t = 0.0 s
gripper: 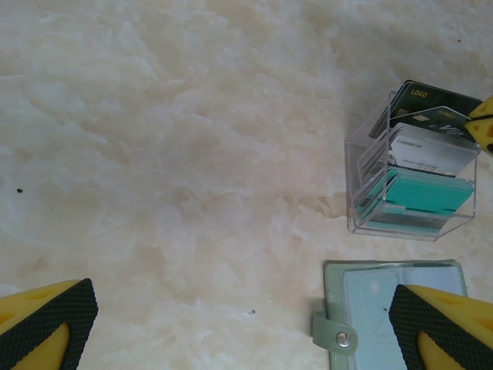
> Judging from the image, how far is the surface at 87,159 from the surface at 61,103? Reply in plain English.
About 5.2 centimeters apart.
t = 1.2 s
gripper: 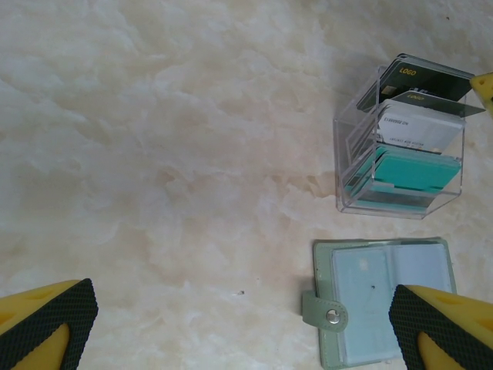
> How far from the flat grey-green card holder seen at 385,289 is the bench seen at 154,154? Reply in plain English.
I get 23.7 centimeters.
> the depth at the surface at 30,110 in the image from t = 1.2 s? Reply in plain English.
Around 22.1 centimeters.
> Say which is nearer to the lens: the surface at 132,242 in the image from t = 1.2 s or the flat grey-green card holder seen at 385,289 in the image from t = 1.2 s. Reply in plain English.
The closer one is the surface at 132,242 in the image from t = 1.2 s.
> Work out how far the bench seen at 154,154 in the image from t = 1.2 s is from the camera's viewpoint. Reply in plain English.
24.4 centimeters or so.
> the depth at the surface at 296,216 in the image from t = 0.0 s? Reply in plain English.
Around 27.7 centimeters.
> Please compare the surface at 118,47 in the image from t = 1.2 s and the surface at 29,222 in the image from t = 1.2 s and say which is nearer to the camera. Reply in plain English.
The surface at 29,222 in the image from t = 1.2 s is nearer the lens.
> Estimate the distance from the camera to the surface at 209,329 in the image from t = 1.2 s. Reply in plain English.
Looks like 22.9 centimeters.
